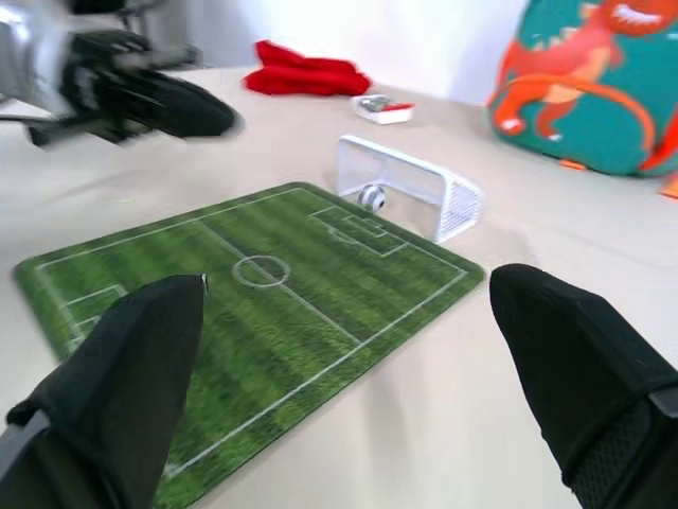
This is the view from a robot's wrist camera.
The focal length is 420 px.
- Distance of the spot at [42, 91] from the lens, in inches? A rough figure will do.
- 10 in
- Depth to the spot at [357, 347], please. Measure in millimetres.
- 220 mm
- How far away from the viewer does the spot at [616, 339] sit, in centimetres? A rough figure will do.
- 7 cm
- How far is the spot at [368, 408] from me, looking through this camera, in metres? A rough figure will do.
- 0.19 m
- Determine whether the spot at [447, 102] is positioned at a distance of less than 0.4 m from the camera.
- No
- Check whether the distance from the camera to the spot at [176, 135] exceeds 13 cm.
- Yes
